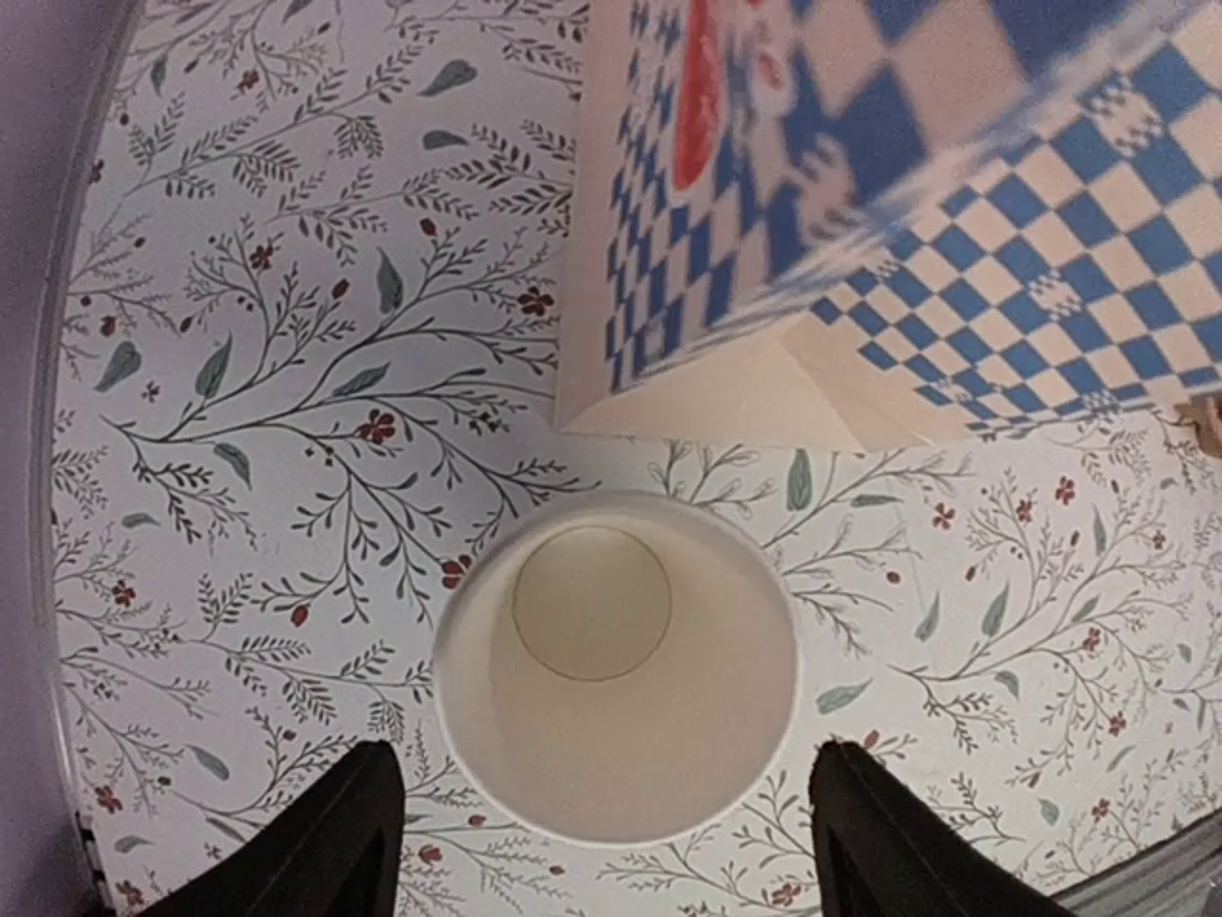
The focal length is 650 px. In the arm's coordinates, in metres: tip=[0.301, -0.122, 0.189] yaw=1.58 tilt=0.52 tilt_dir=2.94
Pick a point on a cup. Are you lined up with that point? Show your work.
Cup: pixel (617, 644)
Spot straight below the gripper: (560, 602)
Gap right in the image ≈ 0.023 m
Gap up in the image ≈ -0.017 m
Image right, in the arm's axes = (cos(yaw), sin(yaw)) = (cos(1.58), sin(1.58)) = (-0.009, 1.000)
Image up, in the arm's axes = (-sin(yaw), cos(yaw)) = (-1.000, -0.009)
Move = gap right × image right + gap up × image up = 0.023 × (-0.009, 1.000) + (-0.017) × (-1.000, -0.009) = (0.017, 0.023) m
New position = tip + move = (0.301, -0.122) + (0.017, 0.023) = (0.318, -0.099) m
Distance to move = √(0.017² + 0.023²) = 0.029 m
Lined up (within 0.02 m)? 0.029 ≥ 0.02, so no
